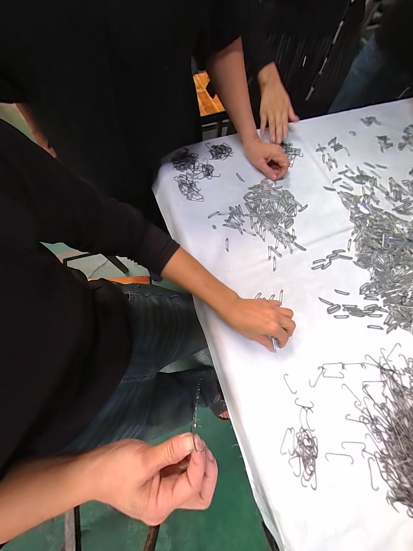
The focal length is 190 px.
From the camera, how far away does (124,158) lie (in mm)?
467

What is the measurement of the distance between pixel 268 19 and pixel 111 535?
1.874 meters

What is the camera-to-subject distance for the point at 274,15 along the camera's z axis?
0.451m

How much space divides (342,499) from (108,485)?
0.351m

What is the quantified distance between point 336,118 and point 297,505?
863mm

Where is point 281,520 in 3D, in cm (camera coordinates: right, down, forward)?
(11.2, 36.8, 28.2)

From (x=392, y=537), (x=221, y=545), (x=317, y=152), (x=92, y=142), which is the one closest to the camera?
(x=392, y=537)

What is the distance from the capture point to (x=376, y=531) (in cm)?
27.6

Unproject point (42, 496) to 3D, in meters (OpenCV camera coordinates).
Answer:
(-0.167, 0.225, 0.191)

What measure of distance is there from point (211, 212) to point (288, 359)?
14.00 inches

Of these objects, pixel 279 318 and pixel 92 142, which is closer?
pixel 279 318

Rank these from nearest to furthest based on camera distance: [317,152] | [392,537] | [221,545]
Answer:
1. [392,537]
2. [317,152]
3. [221,545]

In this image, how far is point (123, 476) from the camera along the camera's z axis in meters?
0.178

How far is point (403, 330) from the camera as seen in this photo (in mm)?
371

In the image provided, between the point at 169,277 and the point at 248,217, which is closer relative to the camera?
the point at 169,277

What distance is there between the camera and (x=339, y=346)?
1.190 ft

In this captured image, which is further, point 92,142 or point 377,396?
point 92,142

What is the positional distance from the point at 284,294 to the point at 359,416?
0.238 metres

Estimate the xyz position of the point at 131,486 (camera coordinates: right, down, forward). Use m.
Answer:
(-0.070, 0.197, 0.175)

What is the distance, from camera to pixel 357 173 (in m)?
0.493

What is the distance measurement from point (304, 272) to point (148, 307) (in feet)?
1.185

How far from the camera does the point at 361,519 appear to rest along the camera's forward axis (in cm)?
28.0

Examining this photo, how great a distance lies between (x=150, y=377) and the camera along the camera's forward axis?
40.8 cm
